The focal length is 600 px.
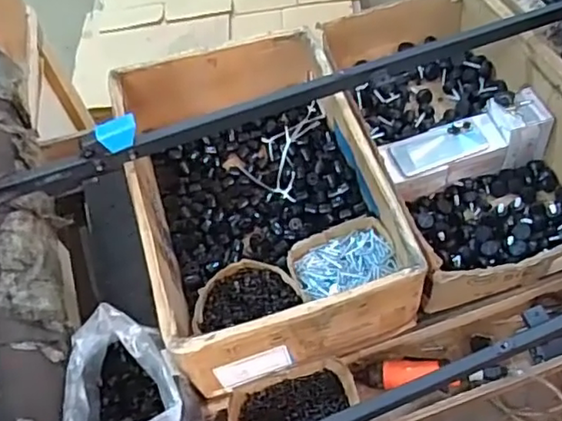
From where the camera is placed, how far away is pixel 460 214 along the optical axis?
983 mm

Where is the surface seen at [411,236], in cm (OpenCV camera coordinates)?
(17.8, 3.5, 79.5)

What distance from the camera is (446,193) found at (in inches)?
40.04

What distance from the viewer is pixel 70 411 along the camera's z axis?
2.454 feet

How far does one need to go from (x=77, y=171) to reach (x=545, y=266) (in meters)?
0.685

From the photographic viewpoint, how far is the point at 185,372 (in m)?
0.795

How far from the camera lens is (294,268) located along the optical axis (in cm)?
91.2

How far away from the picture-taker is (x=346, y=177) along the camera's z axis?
101.8 cm

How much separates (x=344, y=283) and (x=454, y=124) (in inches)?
13.89

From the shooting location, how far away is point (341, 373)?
0.846 metres

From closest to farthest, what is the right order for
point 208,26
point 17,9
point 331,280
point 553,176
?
point 331,280 → point 553,176 → point 17,9 → point 208,26

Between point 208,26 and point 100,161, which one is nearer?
point 100,161

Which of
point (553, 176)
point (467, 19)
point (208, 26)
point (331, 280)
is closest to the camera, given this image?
point (331, 280)

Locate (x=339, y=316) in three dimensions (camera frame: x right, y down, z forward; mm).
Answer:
(78, 139, 774)

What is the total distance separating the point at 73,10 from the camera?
262.9cm

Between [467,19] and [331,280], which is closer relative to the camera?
[331,280]

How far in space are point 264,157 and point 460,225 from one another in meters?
0.371

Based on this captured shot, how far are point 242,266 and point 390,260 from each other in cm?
22.3

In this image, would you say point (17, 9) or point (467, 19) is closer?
point (467, 19)

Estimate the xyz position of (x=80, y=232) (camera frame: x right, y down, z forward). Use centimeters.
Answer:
(-35.7, 4.2, 114.8)

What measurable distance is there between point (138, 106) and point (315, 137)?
0.306 m

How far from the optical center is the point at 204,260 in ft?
3.256

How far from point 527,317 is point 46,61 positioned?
4.184 feet
